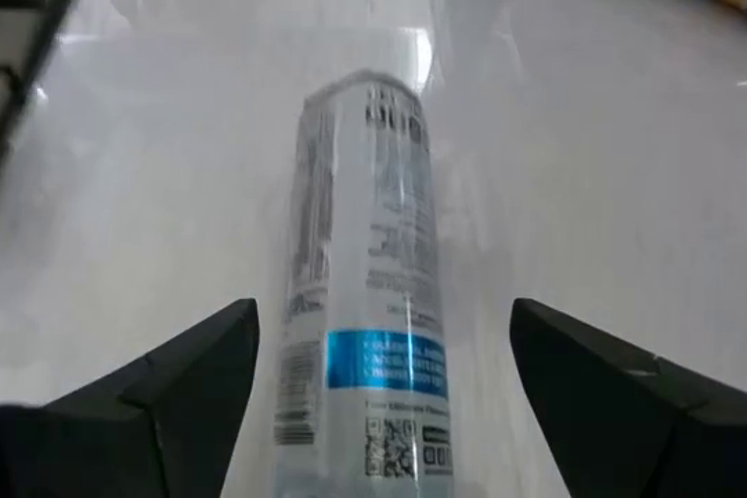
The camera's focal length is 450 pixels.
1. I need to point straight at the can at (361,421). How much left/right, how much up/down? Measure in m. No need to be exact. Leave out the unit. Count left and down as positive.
[0.01, 0.03]
